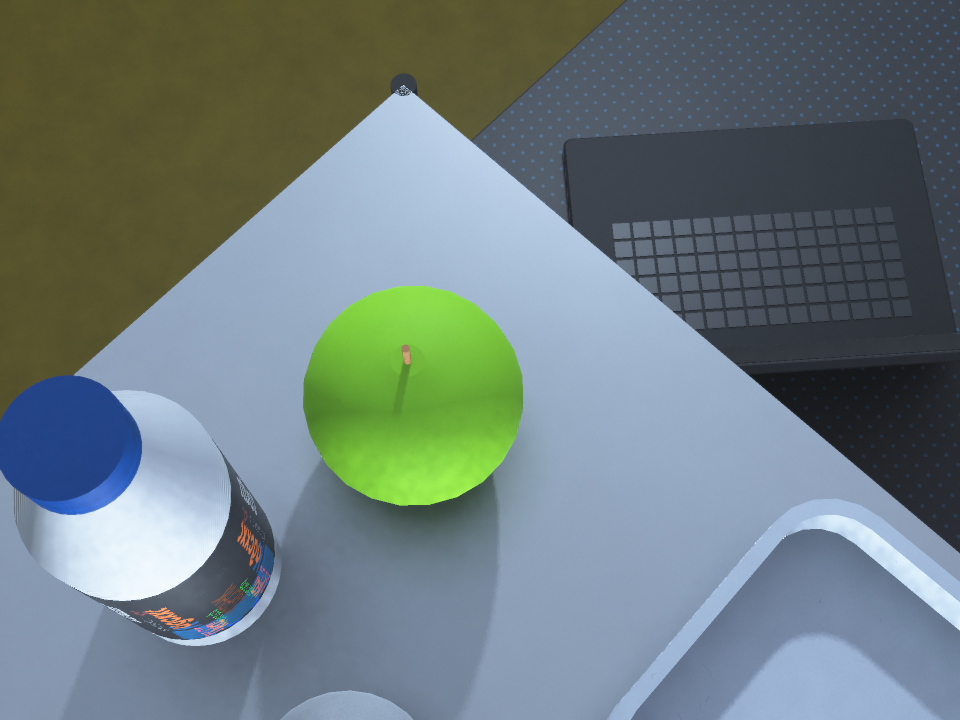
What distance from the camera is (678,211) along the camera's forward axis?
118.3 cm

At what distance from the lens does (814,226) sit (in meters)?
1.177

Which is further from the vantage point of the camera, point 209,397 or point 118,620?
point 209,397

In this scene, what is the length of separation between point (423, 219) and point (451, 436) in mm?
118

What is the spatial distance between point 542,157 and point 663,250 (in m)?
0.153

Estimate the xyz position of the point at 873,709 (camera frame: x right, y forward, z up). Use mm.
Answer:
(127, 405, -113)

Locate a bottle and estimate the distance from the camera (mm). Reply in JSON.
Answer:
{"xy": [138, 509], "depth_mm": 304}

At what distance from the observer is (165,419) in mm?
321

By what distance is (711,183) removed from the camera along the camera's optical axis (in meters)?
1.194

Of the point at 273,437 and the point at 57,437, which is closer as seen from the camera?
the point at 57,437

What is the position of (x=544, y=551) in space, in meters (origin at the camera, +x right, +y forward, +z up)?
(0.022, 0.427, -0.065)

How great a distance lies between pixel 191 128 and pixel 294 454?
1.598 meters

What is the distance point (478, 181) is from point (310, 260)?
7.0 cm

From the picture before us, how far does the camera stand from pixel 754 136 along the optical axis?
121.1 cm

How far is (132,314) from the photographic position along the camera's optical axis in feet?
6.017

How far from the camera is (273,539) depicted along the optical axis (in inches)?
16.22

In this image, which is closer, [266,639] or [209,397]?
[266,639]

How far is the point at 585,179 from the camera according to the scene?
119.6 cm
